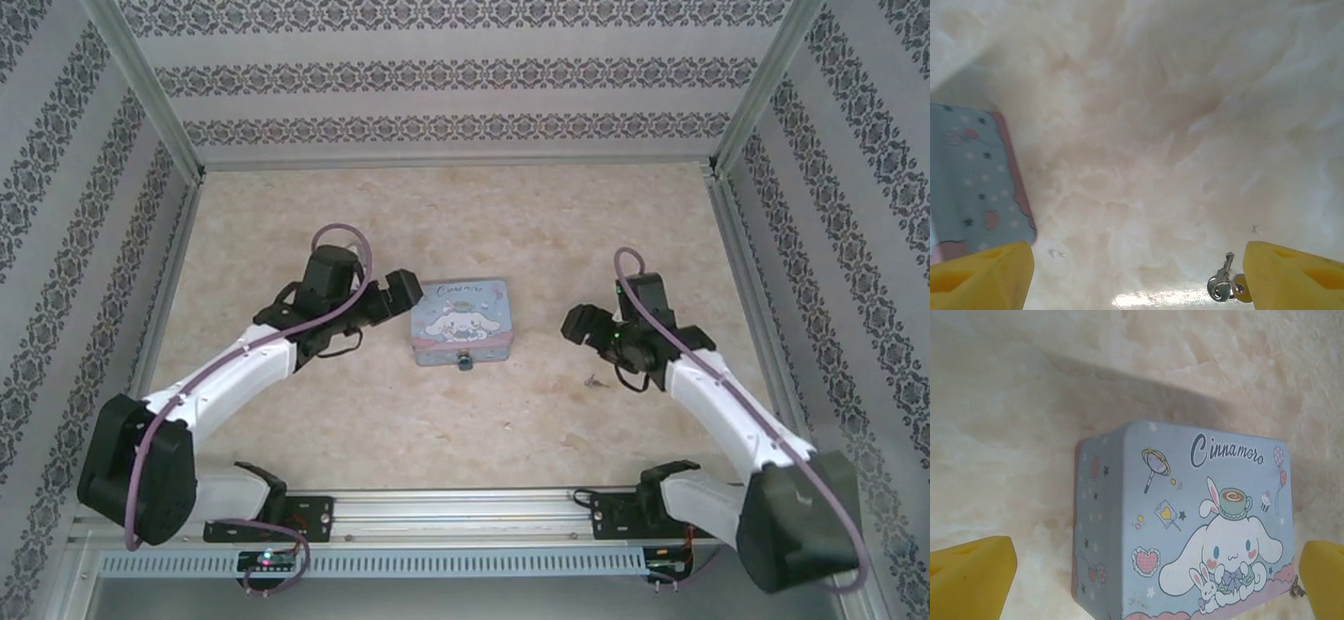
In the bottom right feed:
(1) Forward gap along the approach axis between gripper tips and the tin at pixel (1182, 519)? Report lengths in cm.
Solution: 6.8cm.
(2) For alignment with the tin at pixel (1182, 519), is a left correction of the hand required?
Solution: No.
